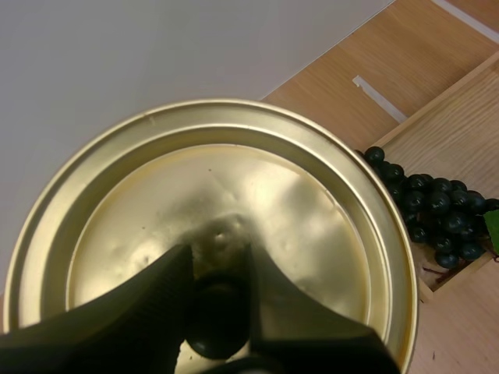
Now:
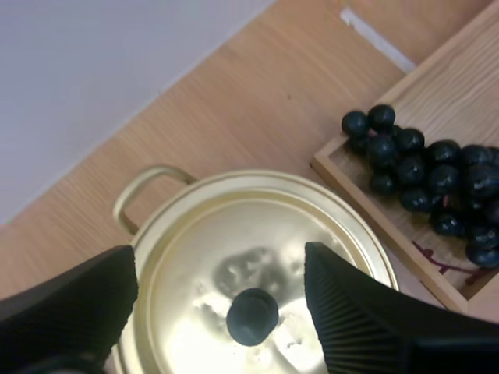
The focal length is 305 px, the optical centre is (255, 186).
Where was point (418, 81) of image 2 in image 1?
[406, 130]
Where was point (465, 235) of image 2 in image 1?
[430, 242]
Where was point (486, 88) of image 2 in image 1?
[460, 137]
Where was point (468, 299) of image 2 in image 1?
[433, 292]
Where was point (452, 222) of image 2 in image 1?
[421, 233]
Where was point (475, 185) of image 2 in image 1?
[434, 205]
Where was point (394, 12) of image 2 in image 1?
[393, 78]
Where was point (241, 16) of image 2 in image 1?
[278, 78]
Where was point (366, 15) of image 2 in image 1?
[371, 80]
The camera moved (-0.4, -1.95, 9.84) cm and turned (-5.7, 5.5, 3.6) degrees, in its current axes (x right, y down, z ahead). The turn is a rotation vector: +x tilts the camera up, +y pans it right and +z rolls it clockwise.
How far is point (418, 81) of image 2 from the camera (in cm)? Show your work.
In image 1: (406, 130)
Lens distortion: small
Without the rotation = (406, 130) rotated by (5.7, -5.5, -3.6) degrees = (370, 93)
Shift in x = 370 − 418 = -48 px
Pixels from centre = 370 − 255 = 115 px
Depth = (focal length × move right − pixels from centre × move ahead) / shift = (305 × (-0.4) − 115 × 9.84) / (-48) = (-122 − 1131.6) / (-48) = -1253.6 / (-48) = 26.1 cm
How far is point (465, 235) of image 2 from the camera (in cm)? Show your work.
In image 1: (430, 242)
Lens distortion: small
Without the rotation = (430, 242) rotated by (5.7, -5.5, -3.6) degrees = (393, 200)
Shift in x = 393 − 465 = -72 px
Pixels from centre = 393 − 255 = 138 px
Depth = (focal length × move right − pixels from centre × move ahead) / shift = (305 × (-0.4) − 138 × 9.84) / (-72) = (-122 − 1357.92) / (-72) = -1479.92 / (-72) = 20.6 cm
